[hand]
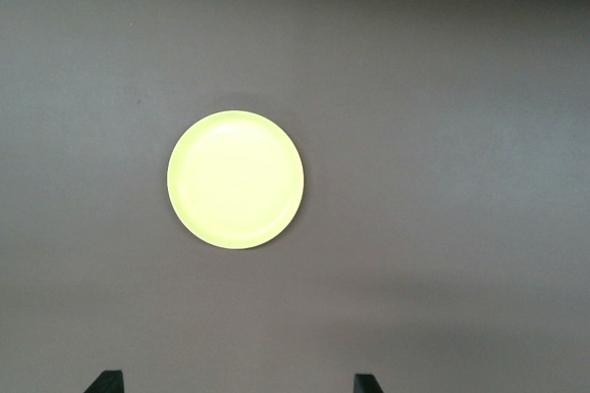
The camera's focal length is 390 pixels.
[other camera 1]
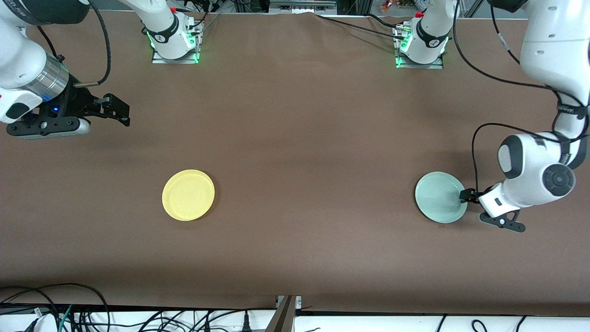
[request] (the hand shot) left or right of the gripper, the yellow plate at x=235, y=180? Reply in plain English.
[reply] With the gripper as reference, the yellow plate at x=235, y=180 sits to the left.
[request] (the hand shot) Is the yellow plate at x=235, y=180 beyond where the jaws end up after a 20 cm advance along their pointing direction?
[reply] yes
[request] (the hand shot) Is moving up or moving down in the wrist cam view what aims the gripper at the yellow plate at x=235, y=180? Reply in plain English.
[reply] To aim directly at the yellow plate at x=235, y=180, the end effector must shift, in its own camera frame, up.
